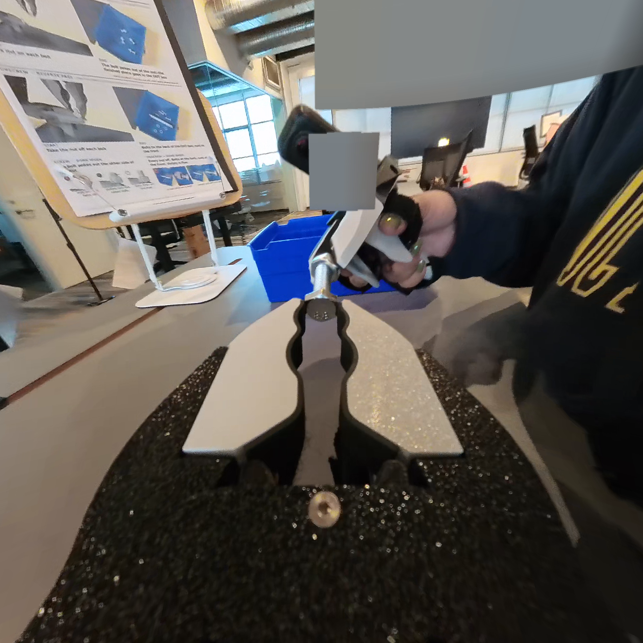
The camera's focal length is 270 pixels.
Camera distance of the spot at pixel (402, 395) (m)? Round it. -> 0.08
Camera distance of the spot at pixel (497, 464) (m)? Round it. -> 0.06
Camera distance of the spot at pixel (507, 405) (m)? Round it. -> 0.22
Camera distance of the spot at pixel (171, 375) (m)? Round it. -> 0.32
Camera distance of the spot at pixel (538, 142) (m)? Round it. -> 3.69
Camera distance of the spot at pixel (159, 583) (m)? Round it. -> 0.04
